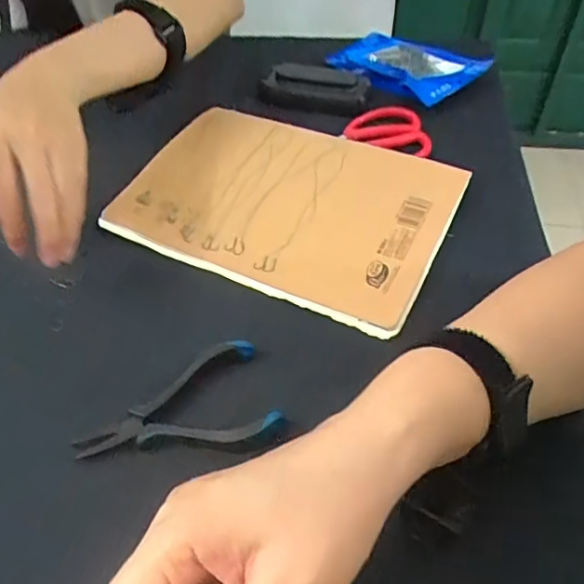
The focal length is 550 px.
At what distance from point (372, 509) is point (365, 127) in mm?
409

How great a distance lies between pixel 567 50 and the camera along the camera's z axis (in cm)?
157.8

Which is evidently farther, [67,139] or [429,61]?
[429,61]

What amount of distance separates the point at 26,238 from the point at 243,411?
190 millimetres

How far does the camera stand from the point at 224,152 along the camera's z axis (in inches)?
19.46

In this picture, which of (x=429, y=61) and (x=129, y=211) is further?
(x=429, y=61)

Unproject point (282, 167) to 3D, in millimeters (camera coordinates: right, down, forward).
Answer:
(-9, -109, 481)

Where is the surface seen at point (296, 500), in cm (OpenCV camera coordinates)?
(0.1, 7.3, 19.2)

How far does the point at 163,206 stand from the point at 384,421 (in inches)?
12.19

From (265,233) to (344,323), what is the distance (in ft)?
0.34

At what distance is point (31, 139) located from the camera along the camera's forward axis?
36.7cm

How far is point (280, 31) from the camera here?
1841 millimetres

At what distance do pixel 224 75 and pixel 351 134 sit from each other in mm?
161

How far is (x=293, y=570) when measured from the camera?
182 mm

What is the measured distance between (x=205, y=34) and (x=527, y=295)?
0.41m

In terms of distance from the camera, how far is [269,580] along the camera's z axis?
18.2 centimetres

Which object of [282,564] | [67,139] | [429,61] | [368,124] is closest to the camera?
[282,564]

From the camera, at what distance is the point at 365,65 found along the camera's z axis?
0.60m

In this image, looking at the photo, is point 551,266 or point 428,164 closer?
point 551,266

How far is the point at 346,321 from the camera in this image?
38.5cm

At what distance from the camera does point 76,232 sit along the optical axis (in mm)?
378

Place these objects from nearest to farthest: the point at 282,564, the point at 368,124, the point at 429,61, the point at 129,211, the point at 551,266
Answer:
the point at 282,564, the point at 551,266, the point at 129,211, the point at 368,124, the point at 429,61

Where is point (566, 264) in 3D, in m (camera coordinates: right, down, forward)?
(0.160, -0.016, 0.320)
